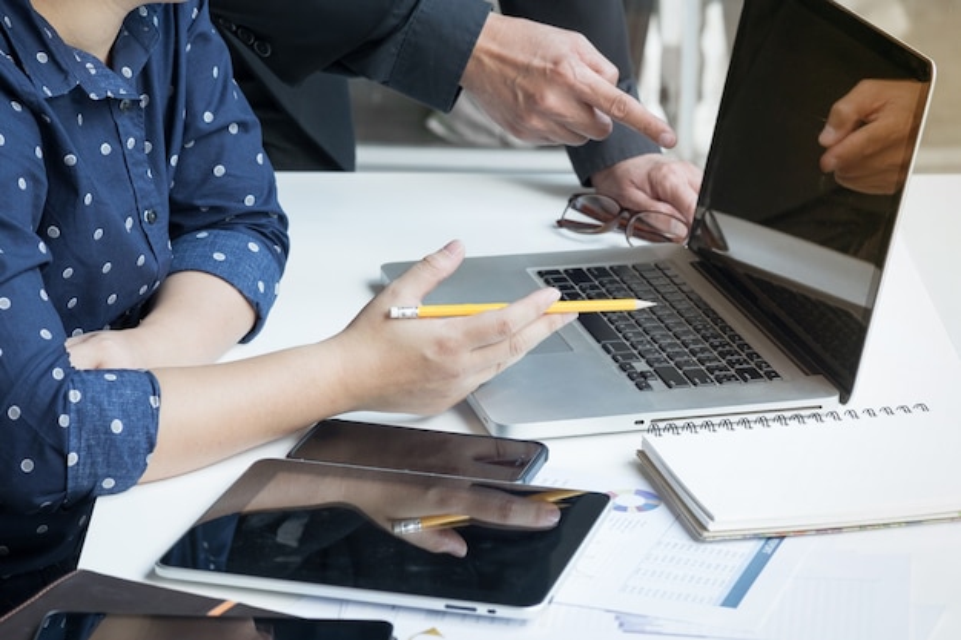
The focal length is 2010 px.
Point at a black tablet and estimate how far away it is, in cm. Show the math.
Pixel: (379, 539)
Endpoints: (186, 533), (582, 548)
Size in pixels = √((582 − 186)² + (548 − 533)²) = 396 px
Actual size ≈ 22.0 cm
Distance = focal length × actual size / size in pixels = 2010 × 22.0 / 396 = 111.7 cm
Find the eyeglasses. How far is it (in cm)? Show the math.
Pixel: (620, 218)
Endpoints: (564, 209), (690, 230)
Size in pixels = √((690 − 564)² + (230 − 209)²) = 128 px
Actual size ≈ 10.5 cm
Distance = focal length × actual size / size in pixels = 2010 × 10.5 / 128 = 164.9 cm
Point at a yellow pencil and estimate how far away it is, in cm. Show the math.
Pixel: (488, 307)
Endpoints: (390, 310), (651, 304)
Size in pixels = √((651 − 390)² + (310 − 304)²) = 261 px
Actual size ≈ 16.5 cm
Distance = focal length × actual size / size in pixels = 2010 × 16.5 / 261 = 127.1 cm
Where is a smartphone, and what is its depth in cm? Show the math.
Pixel: (422, 450)
Endpoints: (300, 441), (545, 459)
Size in pixels = √((545 − 300)² + (459 − 441)²) = 246 px
Actual size ≈ 15.1 cm
Distance = focal length × actual size / size in pixels = 2010 × 15.1 / 246 = 123.4 cm
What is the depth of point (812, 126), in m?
1.367
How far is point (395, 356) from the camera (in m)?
1.258
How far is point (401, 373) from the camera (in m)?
1.255
